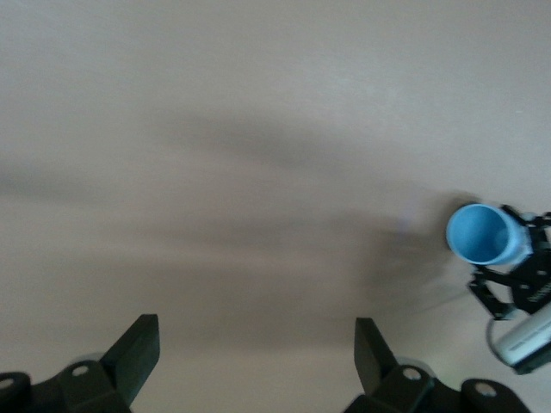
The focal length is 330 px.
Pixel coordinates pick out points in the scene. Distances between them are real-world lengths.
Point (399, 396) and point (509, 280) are 390 mm apart.
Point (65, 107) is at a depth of 272 mm.
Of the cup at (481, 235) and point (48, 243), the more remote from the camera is the cup at (481, 235).
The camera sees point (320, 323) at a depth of 455 mm.
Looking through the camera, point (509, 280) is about 397 mm away.
